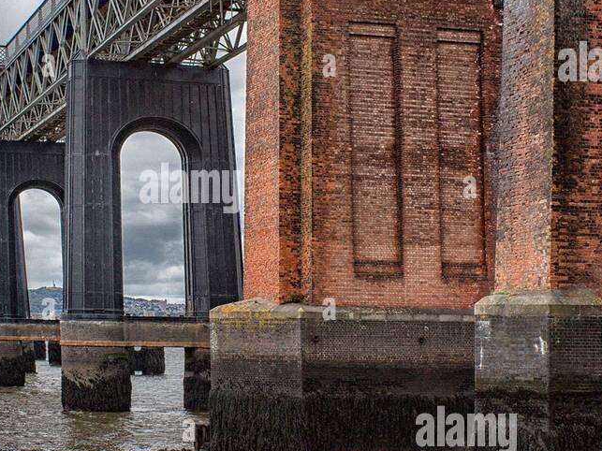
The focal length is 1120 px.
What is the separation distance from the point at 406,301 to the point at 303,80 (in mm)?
3388

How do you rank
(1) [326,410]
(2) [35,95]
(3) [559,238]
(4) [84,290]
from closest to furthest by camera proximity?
(3) [559,238]
(1) [326,410]
(4) [84,290]
(2) [35,95]

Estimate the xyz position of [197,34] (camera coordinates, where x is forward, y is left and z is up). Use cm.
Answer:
(2861, 267, 491)

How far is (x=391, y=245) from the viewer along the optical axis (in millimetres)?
15834

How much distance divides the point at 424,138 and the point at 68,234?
15.7m

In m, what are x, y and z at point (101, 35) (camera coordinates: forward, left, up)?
(32.18, 5.79, 5.55)

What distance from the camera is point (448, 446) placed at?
599 inches

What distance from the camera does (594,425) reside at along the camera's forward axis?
425 inches

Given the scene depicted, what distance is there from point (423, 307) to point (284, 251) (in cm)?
210

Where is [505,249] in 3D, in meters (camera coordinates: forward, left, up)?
(11.54, -2.04, -0.24)

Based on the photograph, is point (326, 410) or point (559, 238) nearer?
point (559, 238)

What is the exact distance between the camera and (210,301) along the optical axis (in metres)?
29.1

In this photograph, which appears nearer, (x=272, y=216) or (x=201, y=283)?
(x=272, y=216)

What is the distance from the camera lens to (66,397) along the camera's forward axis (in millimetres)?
28177

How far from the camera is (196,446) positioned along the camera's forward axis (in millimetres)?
16222

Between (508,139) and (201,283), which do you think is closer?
(508,139)

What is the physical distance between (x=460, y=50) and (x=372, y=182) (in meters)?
2.42

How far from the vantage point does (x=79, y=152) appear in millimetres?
29231

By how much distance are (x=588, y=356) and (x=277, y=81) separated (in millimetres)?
6503

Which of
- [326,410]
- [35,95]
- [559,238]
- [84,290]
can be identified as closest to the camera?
[559,238]

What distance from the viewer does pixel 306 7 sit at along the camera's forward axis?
15.6m

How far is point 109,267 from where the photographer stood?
29.0 metres

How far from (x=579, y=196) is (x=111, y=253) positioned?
64.4ft
